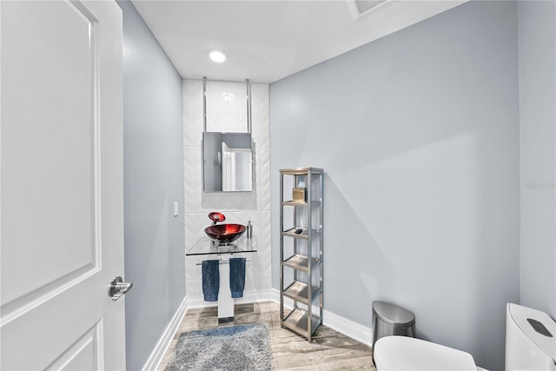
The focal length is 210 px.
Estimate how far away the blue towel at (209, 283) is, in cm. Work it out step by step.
Edge pixels: (210, 259), (210, 301)
Real size ≈ 40.1 cm
Size in the image = 301 − 259 = 42 px
Depth = focal length × real size ÷ size in the image = 210 × 40.1 ÷ 42 = 200.5 cm
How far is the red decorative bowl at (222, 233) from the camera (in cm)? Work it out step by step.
Edge pixels: (204, 231), (245, 231)
Real size ≈ 37.9 cm
Size in the image = 245 − 204 = 41 px
Depth = focal length × real size ÷ size in the image = 210 × 37.9 ÷ 41 = 194.1 cm
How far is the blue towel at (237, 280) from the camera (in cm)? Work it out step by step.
Edge pixels: (237, 257), (237, 298)
Real size ≈ 40.4 cm
Size in the image = 298 − 257 = 41 px
Depth = focal length × real size ÷ size in the image = 210 × 40.4 ÷ 41 = 206.9 cm
